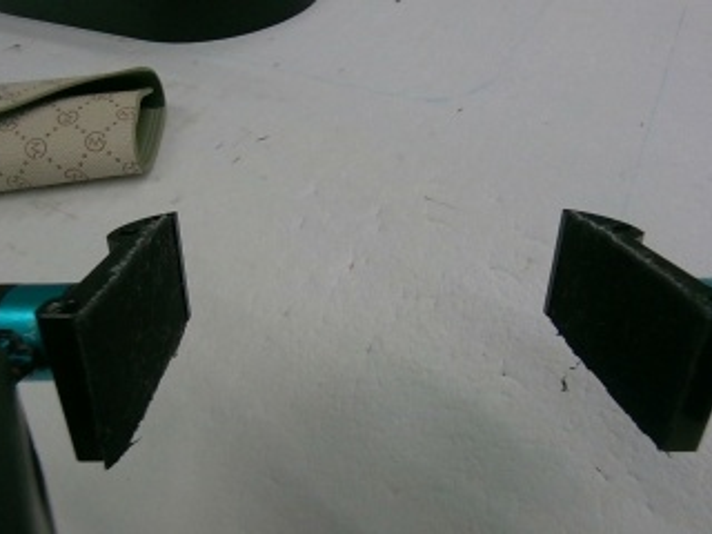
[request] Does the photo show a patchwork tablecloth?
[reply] no
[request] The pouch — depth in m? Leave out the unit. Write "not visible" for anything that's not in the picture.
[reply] 0.182
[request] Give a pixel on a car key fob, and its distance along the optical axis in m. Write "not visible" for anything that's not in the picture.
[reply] not visible
